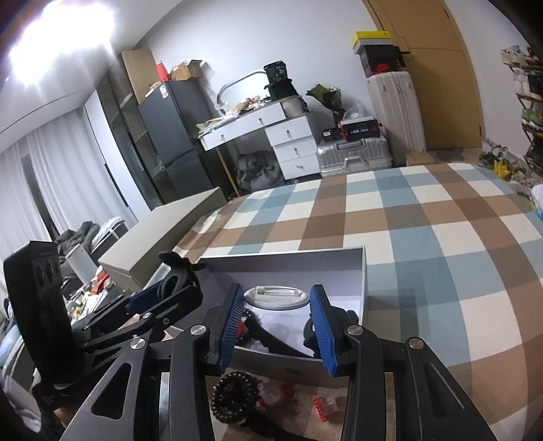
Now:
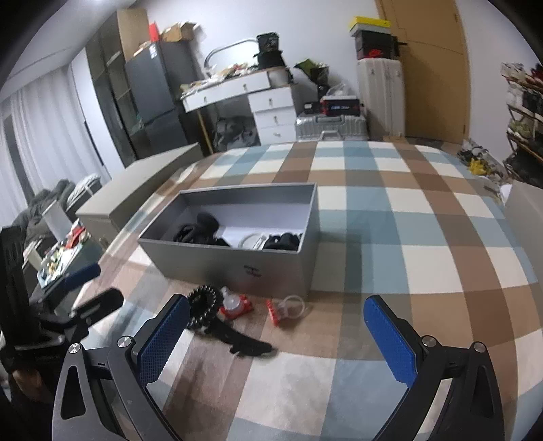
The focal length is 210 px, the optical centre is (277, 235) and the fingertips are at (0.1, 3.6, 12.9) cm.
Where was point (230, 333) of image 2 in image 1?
[271, 427]
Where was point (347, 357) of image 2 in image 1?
out of view
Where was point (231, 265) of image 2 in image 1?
[270, 365]
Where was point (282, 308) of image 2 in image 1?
[331, 405]
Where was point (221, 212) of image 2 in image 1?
[252, 281]
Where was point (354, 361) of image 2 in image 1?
out of view
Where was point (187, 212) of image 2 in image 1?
[212, 279]
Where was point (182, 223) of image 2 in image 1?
[209, 302]
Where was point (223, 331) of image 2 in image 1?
[261, 425]
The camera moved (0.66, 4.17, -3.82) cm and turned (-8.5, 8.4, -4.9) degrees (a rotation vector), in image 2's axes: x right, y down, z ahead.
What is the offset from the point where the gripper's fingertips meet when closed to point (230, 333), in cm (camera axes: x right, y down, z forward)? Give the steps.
In image 1: (271, 427)
Lens distortion: too large to triangulate
Depth by eye ≈ 15.8 cm
Right of the camera ≈ -3.9 cm
Down from the camera ≈ 8.1 cm
Offset = (right, down, depth) - fingertips = (-3.9, 8.1, 15.8) - (0.1, 3.6, 12.9) = (-4.0, 4.5, 2.9) cm
Between the fingers? no
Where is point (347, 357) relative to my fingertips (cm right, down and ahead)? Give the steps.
In image 1: out of view, so can't triangulate
Depth by eye ≈ 13.5 cm
Right of the camera ≈ 5.3 cm
Down from the camera ≈ 9.3 cm
Offset = (right, down, depth) - fingertips = (5.3, 9.3, 13.5) - (0.1, 3.6, 12.9) = (5.2, 5.7, 0.6) cm
Between the fingers? no
